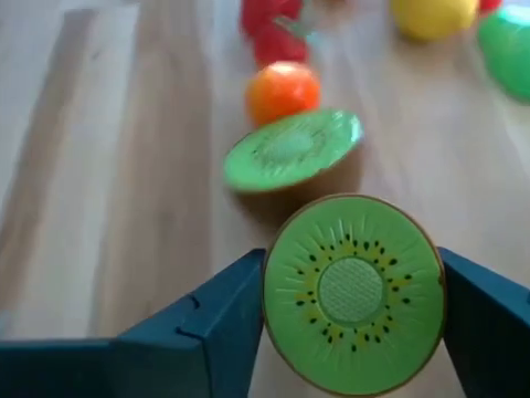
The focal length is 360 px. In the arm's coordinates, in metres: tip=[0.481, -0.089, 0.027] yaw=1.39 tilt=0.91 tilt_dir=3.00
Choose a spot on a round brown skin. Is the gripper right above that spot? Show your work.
Round brown skin: at (271, 206)
Spot straight below the gripper: (352, 259)
Gap right in the image ≈ -0.025 m
Gap up in the image ≈ 0.016 m
Image right, in the arm's axes = (cos(yaw), sin(yaw)) = (cos(1.39), sin(1.39)) = (0.180, 0.984)
Image up, in the arm's axes = (-sin(yaw), cos(yaw)) = (-0.984, 0.180)
Move = gap right × image right + gap up × image up = -0.025 × (0.180, 0.984) + 0.016 × (-0.984, 0.180) = (-0.020, -0.022) m
Target = tip + move = (0.481, -0.089) + (-0.020, -0.022) = (0.461, -0.111) m
Distance to move = √((-0.020)² + (-0.022)²) = 0.030 m
Lined up (within 0.02 m)? 0.030 ≥ 0.02, so no
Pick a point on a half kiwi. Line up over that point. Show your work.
Half kiwi: at (353, 297)
Spot straight below the gripper: (352, 259)
Gap right in the image ≈ -0.001 m
Gap up in the image ≈ -0.016 m
Image right, in the arm's axes = (cos(yaw), sin(yaw)) = (cos(1.39), sin(1.39)) = (0.180, 0.984)
Image up, in the arm's axes = (-sin(yaw), cos(yaw)) = (-0.984, 0.180)
Move = gap right × image right + gap up × image up = -0.001 × (0.180, 0.984) + (-0.016) × (-0.984, 0.180) = (0.016, -0.004) m
Target = tip + move = (0.481, -0.089) + (0.016, -0.004) = (0.497, -0.093) m
Distance to move = √(0.016² + (-0.004)²) = 0.016 m
Lined up to begin with (within 0.02 m)? 0.016 < 0.02, so yes
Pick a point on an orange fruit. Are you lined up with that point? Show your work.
Orange fruit: at (283, 94)
Spot straight below the gripper: (352, 259)
Gap right in the image ≈ -0.025 m
Gap up in the image ≈ 0.068 m
Image right, in the arm's axes = (cos(yaw), sin(yaw)) = (cos(1.39), sin(1.39)) = (0.180, 0.984)
Image up, in the arm's axes = (-sin(yaw), cos(yaw)) = (-0.984, 0.180)
Move = gap right × image right + gap up × image up = -0.025 × (0.180, 0.984) + 0.068 × (-0.984, 0.180) = (-0.071, -0.012) m
Target = tip + move = (0.481, -0.089) + (-0.071, -0.012) = (0.410, -0.101) m
Distance to move = √((-0.071)² + (-0.012)²) = 0.072 m
Lined up (within 0.02 m)? 0.072 ≥ 0.02, so no
